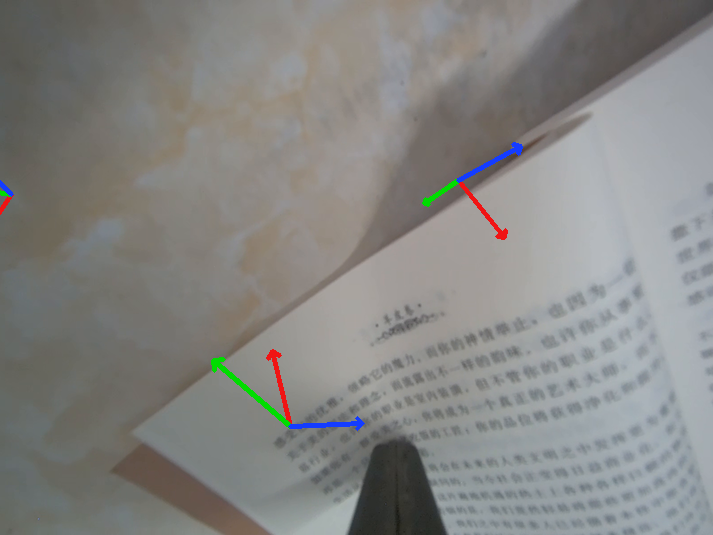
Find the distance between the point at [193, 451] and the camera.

88 millimetres.

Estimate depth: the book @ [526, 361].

70 millimetres.

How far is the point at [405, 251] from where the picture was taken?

71 millimetres.

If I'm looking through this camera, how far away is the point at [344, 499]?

94 millimetres.

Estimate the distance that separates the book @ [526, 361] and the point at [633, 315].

26 millimetres.

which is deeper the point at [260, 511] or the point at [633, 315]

The point at [260, 511].

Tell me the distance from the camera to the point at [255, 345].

80 millimetres.

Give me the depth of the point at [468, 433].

79 millimetres.

